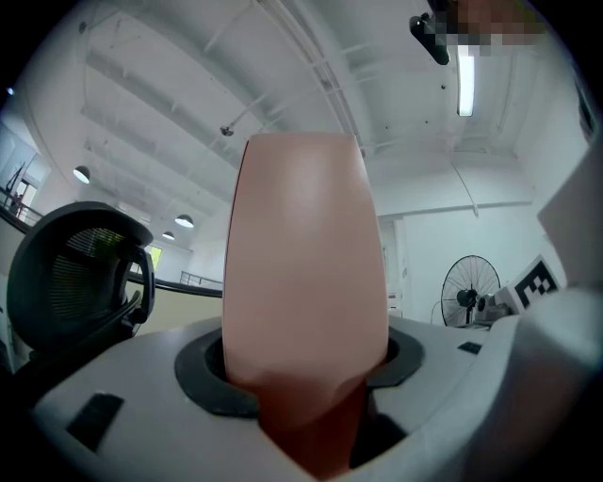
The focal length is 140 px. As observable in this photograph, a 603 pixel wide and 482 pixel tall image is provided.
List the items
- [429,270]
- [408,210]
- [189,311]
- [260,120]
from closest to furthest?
[189,311]
[429,270]
[408,210]
[260,120]

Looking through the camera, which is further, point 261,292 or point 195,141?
point 195,141

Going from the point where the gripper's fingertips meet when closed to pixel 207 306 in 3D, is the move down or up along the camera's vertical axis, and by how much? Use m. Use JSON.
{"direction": "down", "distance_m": 0.305}

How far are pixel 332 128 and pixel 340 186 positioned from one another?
2.697 m

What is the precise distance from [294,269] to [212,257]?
491.2 centimetres

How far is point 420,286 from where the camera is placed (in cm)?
130.1

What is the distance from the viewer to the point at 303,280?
0.203 ft

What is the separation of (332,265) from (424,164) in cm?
270.0

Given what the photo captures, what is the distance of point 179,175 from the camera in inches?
116.62

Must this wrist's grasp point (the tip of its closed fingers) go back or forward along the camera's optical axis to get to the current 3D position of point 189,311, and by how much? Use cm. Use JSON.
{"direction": "forward", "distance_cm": 48.1}

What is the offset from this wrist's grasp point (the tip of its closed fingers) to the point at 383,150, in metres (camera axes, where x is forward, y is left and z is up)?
(1.912, -1.416, 1.635)

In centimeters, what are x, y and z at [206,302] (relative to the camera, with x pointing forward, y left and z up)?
(65.7, 51.7, -33.7)

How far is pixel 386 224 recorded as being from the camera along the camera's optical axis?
344.7 cm

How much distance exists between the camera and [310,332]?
0.180ft

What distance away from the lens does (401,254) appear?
2.272 meters

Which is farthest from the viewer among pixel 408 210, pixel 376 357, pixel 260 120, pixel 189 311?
pixel 260 120

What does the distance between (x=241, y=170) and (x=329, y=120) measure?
261.4 centimetres

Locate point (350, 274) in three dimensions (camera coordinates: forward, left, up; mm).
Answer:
(61, -22, -15)

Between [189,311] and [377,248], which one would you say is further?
[189,311]

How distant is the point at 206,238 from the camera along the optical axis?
4.666 m

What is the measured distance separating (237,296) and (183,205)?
5.762 m

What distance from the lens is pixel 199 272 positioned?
435.6 cm

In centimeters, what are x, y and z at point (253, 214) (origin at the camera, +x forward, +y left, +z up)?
(7.2, 2.5, 1.4)

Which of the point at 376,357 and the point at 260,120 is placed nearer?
the point at 376,357

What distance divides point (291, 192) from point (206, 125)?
11.463ft

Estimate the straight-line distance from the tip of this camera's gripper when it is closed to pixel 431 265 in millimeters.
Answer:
1922

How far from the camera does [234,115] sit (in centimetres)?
188.4
